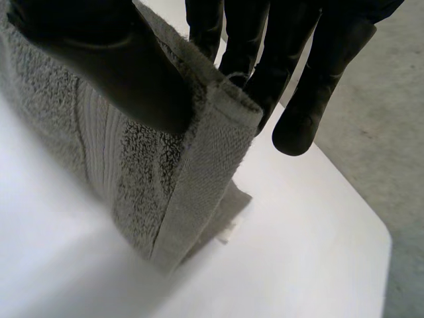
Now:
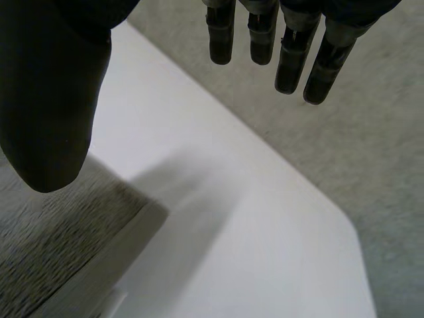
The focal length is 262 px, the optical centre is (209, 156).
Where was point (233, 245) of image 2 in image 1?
[292, 220]
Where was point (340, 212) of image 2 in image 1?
[381, 223]
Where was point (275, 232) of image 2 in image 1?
[320, 221]
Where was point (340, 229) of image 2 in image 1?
[375, 234]
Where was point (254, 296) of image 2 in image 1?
[300, 248]
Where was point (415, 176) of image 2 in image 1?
out of view
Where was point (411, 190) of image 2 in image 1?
out of view
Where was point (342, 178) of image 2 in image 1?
[387, 196]
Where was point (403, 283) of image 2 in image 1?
out of view
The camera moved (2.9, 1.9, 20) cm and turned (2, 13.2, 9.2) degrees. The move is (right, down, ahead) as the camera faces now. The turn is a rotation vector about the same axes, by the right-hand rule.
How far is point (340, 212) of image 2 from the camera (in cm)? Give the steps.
Same point in image 1: (381, 223)
Lens distortion: small
Corrected for the turn = (381, 223) rotated by (-2, -13.2, -9.2) degrees = (314, 204)
Parallax in x = 314 - 340 = -26 px
Pixels from centre = 314 - 209 = 105 px
Depth = (focal length * move right - pixels from centre * move ahead) / parallax = (262 * 2.9 - 105 * 20) / (-26) = (759.8 - 2100) / (-26) = -1340.2 / (-26) = 51.5 cm
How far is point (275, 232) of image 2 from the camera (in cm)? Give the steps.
Same point in image 1: (320, 221)
Lens distortion: small
Corrected for the turn = (320, 221) rotated by (-2, -13.2, -9.2) degrees = (264, 213)
Parallax in y = 213 - 232 = -19 px
Pixels from centre = 213 - 156 = 57 px
Depth = (focal length * move down - pixels from centre * move ahead) / parallax = (262 * 1.9 - 57 * 20) / (-19) = (497.8 - 1140) / (-19) = -642.2 / (-19) = 33.8 cm
